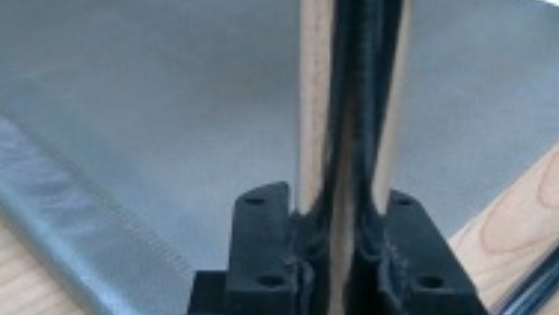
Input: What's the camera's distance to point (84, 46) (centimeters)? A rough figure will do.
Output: Approximately 28cm.
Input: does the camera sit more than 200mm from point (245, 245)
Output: No.
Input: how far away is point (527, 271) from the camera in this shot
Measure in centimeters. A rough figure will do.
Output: Roughly 18cm from the viewpoint.
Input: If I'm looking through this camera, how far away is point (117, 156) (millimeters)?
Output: Roughly 223mm.
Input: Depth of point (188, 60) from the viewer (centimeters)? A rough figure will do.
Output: Its depth is about 27cm.
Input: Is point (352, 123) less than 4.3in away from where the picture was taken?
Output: Yes.
